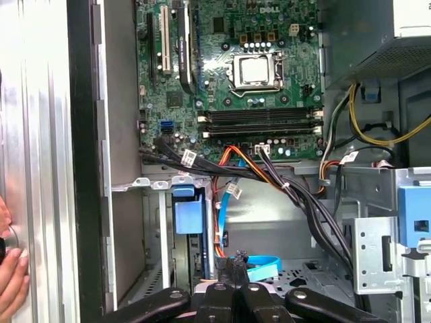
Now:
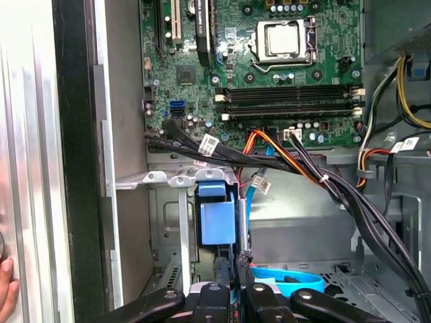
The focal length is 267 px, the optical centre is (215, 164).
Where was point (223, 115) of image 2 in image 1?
[204, 133]
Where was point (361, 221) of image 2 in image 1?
[311, 221]
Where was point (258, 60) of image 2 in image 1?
[235, 87]
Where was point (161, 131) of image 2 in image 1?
[153, 146]
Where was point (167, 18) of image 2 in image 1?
[159, 53]
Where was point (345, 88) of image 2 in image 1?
[307, 110]
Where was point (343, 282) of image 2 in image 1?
[308, 276]
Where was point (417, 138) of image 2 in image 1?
[357, 152]
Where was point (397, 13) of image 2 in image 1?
[343, 51]
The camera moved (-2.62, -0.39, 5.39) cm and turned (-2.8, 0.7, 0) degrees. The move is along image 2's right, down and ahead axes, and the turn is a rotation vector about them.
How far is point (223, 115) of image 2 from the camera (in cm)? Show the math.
Same point in image 1: (204, 133)
Lens distortion: small
With the camera's turn undone = (204, 133) rotated by (2.8, -0.7, 0) degrees = (201, 120)
Parallax in x = 201 - 223 = -22 px
Pixels from centre = 201 - 215 = -14 px
Depth = (focal length × move right - pixels from centre × move ahead) / parallax = (267 × (-2.62) - (-14) × 5.39) / (-22) = (-699.54 - (-75.46)) / (-22) = -624.08 / (-22) = 28.4 cm
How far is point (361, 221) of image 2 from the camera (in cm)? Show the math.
Same point in image 1: (311, 221)
Lens distortion: small
With the camera's turn undone = (311, 221) rotated by (2.8, -0.7, 0) degrees = (306, 207)
Parallax in x = 306 - 361 = -55 px
Pixels from centre = 306 - 215 = 91 px
Depth = (focal length × move right - pixels from centre × move ahead) / parallax = (267 × (-2.62) - 91 × 5.39) / (-55) = (-699.54 - 490.49) / (-55) = -1190.03 / (-55) = 21.6 cm
